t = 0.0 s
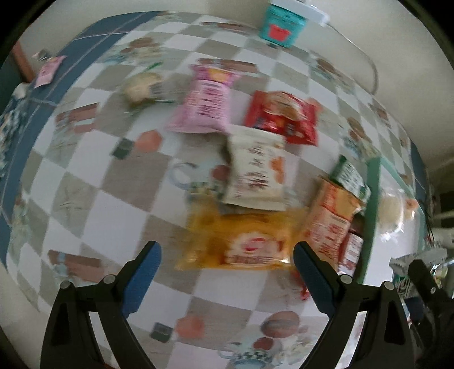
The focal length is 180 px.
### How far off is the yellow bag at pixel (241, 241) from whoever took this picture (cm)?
11.9 cm.

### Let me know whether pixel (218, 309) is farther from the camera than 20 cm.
No.

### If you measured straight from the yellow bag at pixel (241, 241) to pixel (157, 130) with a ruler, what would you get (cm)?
14.6 cm.

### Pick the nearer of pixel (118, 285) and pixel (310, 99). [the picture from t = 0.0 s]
Pixel (118, 285).

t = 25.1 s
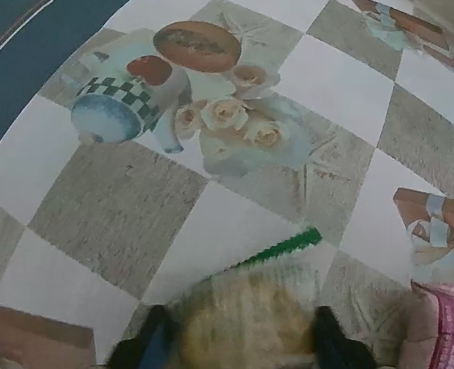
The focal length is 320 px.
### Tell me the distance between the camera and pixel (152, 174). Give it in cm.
14.2 cm.

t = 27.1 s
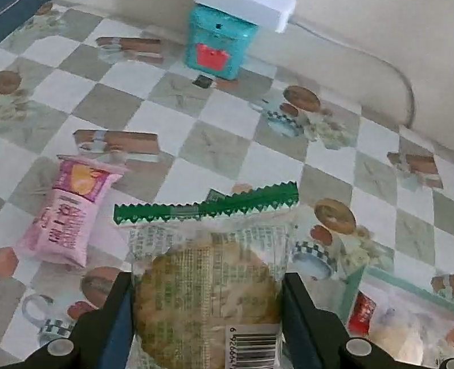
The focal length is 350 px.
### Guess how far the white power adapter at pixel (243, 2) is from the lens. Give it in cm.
35.4 cm.

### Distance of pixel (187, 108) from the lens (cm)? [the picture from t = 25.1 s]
15.7 cm.

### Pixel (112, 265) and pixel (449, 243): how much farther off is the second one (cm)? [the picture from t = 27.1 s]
10.3 cm.

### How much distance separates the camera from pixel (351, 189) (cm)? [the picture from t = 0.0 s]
17.5 cm.

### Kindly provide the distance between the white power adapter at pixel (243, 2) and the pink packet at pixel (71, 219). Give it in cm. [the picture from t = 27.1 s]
28.9 cm.

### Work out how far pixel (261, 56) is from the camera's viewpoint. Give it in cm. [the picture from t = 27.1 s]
47.9 cm.

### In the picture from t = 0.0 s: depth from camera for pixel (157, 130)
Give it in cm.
17.3 cm.

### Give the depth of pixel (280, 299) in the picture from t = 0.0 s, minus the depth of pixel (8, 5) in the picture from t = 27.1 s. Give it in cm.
-28.6 cm.

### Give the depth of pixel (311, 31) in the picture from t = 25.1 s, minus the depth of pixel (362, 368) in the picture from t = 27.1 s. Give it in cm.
12.2 cm.

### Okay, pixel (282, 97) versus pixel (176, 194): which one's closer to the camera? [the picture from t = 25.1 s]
Pixel (176, 194).

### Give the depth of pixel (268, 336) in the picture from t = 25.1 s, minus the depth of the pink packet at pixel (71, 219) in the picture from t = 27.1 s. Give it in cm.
-16.4 cm.

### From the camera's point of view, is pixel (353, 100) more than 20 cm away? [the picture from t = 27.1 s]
Yes.

